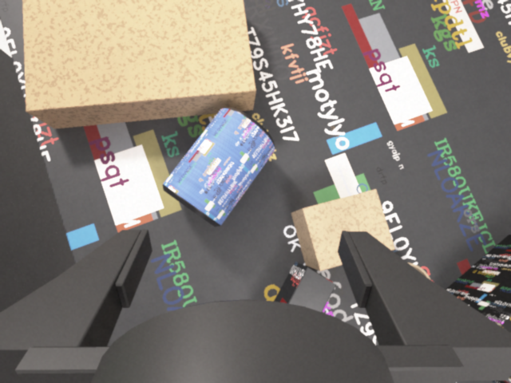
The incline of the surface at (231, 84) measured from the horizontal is 0 degrees.
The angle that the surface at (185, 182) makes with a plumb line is 70 degrees.
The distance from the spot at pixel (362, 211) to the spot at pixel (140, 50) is 290 mm.
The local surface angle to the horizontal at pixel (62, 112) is 89 degrees.
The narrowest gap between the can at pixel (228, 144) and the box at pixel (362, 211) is 58 mm.
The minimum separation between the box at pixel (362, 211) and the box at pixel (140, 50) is 136 mm.
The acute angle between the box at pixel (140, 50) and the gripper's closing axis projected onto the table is 8 degrees.
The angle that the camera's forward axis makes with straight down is 9 degrees.
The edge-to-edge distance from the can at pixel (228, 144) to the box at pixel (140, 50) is 14 mm.
